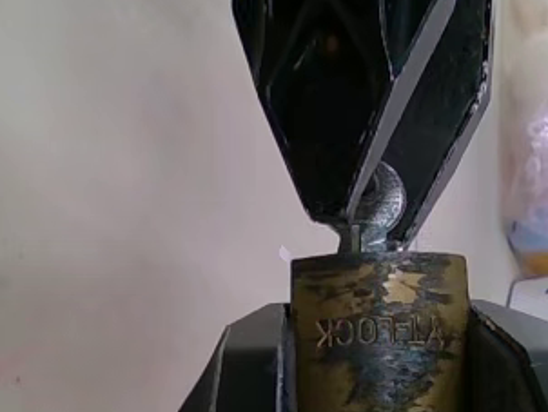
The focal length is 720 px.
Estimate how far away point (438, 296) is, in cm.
9.2
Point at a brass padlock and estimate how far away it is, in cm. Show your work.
Pixel: (381, 333)
Edge pixels: (296, 339), (465, 339)
Size in pixels = 465 − 296 = 169 px
Physical size ≈ 2.1 cm
Depth = focal length × physical size / size in pixels = 720 × 2.1 / 169 = 8.9 cm
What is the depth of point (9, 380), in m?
0.143
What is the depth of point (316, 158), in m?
0.096
